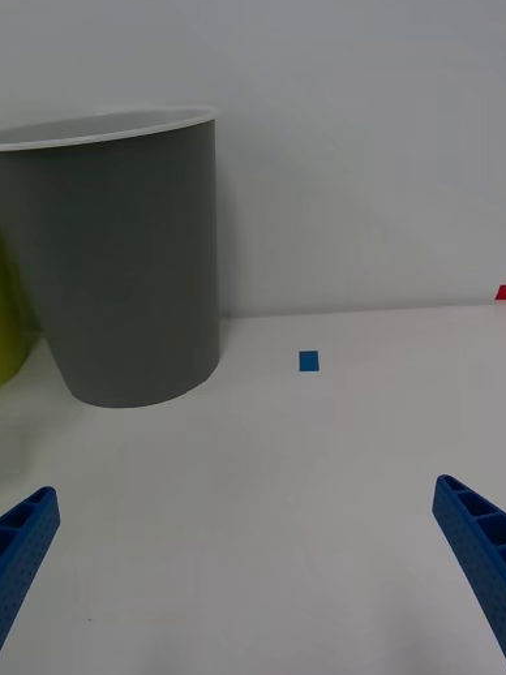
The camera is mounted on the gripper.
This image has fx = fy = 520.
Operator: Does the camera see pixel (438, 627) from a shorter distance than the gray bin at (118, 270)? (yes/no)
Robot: yes
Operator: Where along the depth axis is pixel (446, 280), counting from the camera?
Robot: about 57.2 cm
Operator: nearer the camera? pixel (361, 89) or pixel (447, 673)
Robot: pixel (447, 673)
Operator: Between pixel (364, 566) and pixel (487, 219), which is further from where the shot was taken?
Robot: pixel (487, 219)
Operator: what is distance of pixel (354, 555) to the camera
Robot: about 31.0 cm
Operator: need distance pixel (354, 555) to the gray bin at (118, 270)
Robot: about 27.0 cm
